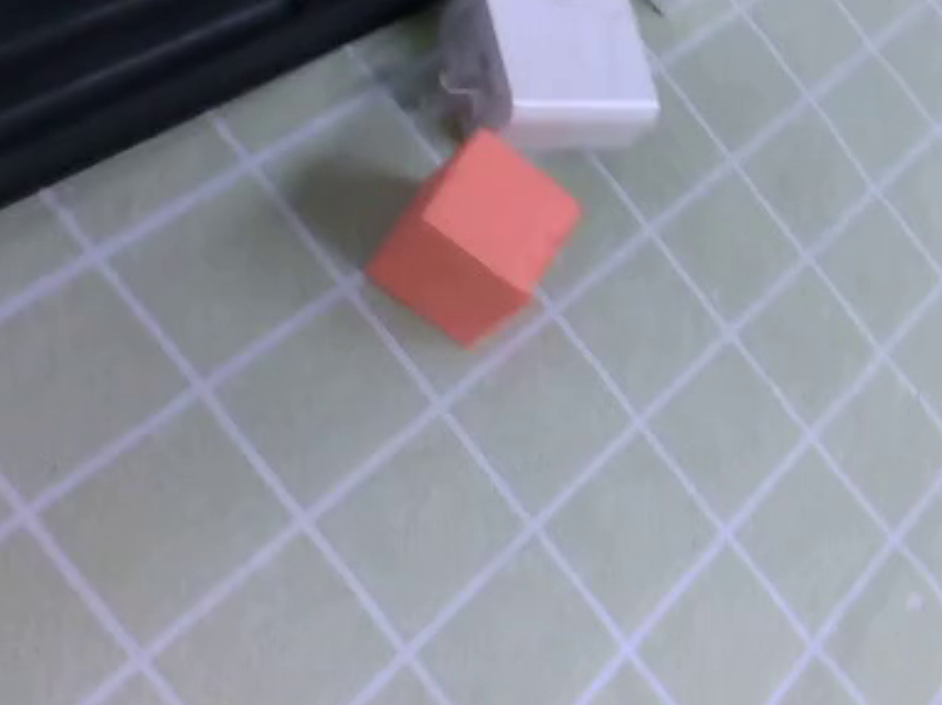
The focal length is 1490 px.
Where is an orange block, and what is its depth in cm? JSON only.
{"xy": [474, 237], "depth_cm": 36.8}
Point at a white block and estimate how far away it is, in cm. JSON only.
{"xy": [553, 60], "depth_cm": 41.5}
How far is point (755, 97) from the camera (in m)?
0.49
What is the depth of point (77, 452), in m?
0.33
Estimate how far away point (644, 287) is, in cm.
43.7
